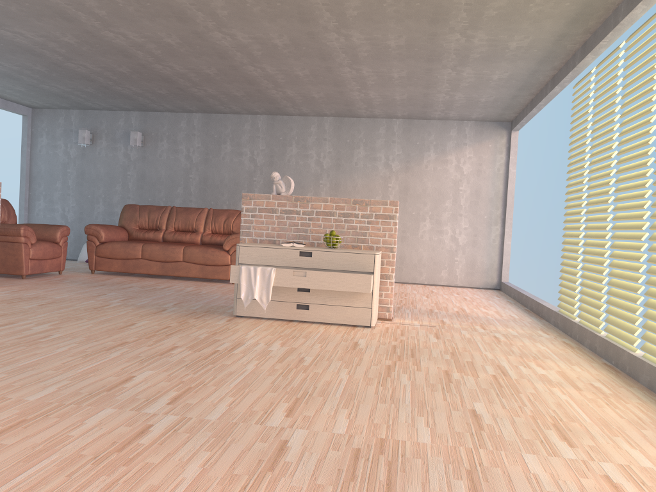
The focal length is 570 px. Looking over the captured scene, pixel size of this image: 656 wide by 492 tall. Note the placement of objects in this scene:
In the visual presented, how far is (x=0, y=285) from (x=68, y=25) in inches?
107

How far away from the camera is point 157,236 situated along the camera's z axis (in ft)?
26.0

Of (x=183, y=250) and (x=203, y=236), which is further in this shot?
(x=203, y=236)

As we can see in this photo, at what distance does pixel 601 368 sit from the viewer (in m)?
3.58

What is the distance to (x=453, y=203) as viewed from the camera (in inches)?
333

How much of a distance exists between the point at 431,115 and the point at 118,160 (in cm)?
502

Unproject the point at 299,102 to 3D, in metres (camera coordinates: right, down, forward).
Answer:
(-0.39, -1.96, 7.75)

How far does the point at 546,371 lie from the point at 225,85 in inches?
206

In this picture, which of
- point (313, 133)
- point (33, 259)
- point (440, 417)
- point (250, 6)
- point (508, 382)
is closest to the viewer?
point (440, 417)

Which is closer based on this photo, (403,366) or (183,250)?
(403,366)

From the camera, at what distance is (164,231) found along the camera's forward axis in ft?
26.2

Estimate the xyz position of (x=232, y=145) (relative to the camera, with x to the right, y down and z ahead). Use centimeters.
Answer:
(-150, -157, 892)

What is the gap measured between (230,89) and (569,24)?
4.21 metres

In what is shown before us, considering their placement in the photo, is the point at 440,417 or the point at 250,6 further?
the point at 250,6

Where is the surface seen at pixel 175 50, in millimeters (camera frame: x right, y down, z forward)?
(-1533, -1957, 5700)

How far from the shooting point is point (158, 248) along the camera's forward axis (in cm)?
728

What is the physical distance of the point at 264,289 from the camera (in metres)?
4.46

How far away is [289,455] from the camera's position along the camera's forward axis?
1969 millimetres

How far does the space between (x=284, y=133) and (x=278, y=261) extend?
15.0ft

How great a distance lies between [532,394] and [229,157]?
6906mm

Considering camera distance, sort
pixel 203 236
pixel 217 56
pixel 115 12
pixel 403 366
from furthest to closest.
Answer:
pixel 203 236, pixel 217 56, pixel 115 12, pixel 403 366

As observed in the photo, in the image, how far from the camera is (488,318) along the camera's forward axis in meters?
5.50

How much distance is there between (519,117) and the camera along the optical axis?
7.64 meters
